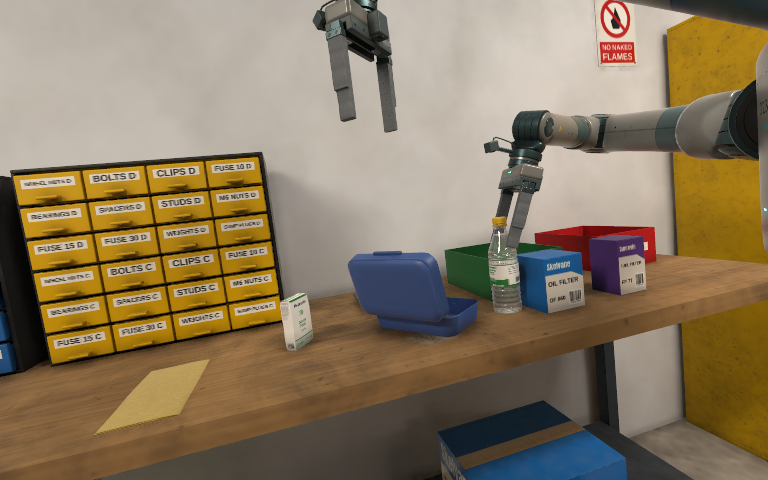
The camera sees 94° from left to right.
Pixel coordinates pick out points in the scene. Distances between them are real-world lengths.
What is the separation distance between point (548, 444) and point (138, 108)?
149.0 centimetres

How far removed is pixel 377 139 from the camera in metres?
1.239

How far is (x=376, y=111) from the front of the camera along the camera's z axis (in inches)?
48.54

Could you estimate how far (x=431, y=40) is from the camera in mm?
1272

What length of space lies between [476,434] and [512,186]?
73.8 cm

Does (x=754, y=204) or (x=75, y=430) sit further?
(x=754, y=204)

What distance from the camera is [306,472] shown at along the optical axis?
4.046ft

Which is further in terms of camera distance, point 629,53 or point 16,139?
point 629,53

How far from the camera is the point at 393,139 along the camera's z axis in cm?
125.4

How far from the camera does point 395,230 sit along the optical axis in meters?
1.273

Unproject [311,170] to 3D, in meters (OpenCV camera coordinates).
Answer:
(-0.238, -0.228, 1.185)

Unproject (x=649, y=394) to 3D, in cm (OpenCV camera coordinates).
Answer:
(120.1, 69.9, 163.5)

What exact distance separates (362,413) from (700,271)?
110.5 cm

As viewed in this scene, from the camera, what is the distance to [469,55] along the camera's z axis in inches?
51.72

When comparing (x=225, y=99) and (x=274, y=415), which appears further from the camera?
(x=225, y=99)

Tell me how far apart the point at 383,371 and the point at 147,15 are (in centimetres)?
118.4

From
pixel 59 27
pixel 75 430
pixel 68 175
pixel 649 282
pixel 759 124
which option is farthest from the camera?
pixel 59 27

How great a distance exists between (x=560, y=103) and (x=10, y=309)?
1.791 metres

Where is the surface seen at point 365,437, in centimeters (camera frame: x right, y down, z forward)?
(-6.6, 70.1, 128.3)

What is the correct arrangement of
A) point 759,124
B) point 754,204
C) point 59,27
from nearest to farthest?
point 759,124 < point 59,27 < point 754,204

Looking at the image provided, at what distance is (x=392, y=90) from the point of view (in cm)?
66.3

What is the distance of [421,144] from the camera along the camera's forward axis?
4.207ft

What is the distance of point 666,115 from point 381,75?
59.6 centimetres
